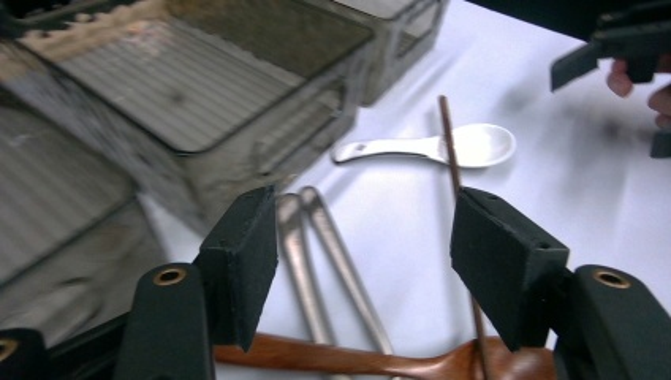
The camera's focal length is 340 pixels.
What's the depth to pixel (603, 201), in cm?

26 centimeters.

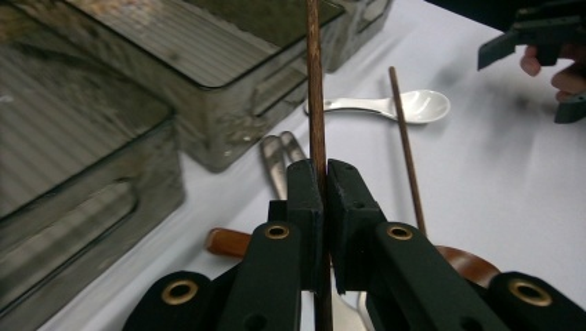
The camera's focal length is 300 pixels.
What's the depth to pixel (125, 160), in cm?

13 centimeters.

